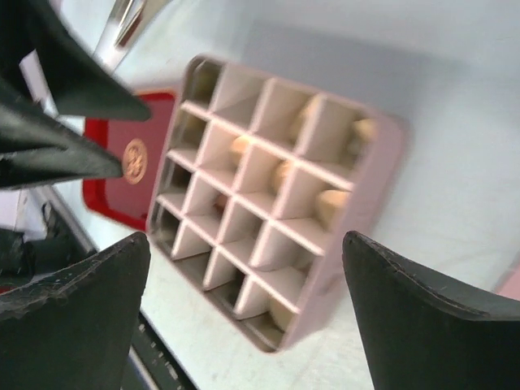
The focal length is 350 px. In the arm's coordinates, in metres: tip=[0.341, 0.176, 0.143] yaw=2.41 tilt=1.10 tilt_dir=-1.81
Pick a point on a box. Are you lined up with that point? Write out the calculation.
Box: at (265, 133)
Spot straight below the gripper: (371, 221)
Error right in the image ~ -0.061 m
Error up in the image ~ 0.065 m
Image right, in the arm's axes = (cos(yaw), sin(yaw)) = (cos(2.41), sin(2.41)) = (-0.744, 0.668)
Image up, in the arm's axes = (-sin(yaw), cos(yaw)) = (-0.668, -0.744)
Move = error right * image right + error up * image up = -0.061 * (-0.744, 0.668) + 0.065 * (-0.668, -0.744) = (0.002, -0.089) m
New position = tip + move = (0.341, 0.176) + (0.002, -0.089) = (0.343, 0.087) m
Length of the move = sqrt(0.002**2 + (-0.089)**2) = 0.089 m
Lined up (within 0.02 m)? 0.089 >= 0.02, so no
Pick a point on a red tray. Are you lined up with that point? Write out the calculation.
Red tray: at (117, 198)
Spot straight below the gripper: (371, 221)
Error right in the image ~ -0.371 m
Error up in the image ~ 0.021 m
Image right, in the arm's axes = (cos(yaw), sin(yaw)) = (cos(2.41), sin(2.41)) = (-0.744, 0.668)
Image up, in the arm's axes = (-sin(yaw), cos(yaw)) = (-0.668, -0.744)
Move = error right * image right + error up * image up = -0.371 * (-0.744, 0.668) + 0.021 * (-0.668, -0.744) = (0.262, -0.263) m
New position = tip + move = (0.341, 0.176) + (0.262, -0.263) = (0.603, -0.087) m
Length of the move = sqrt(0.262**2 + (-0.263)**2) = 0.371 m
Lined up (within 0.02 m)? 0.371 >= 0.02, so no
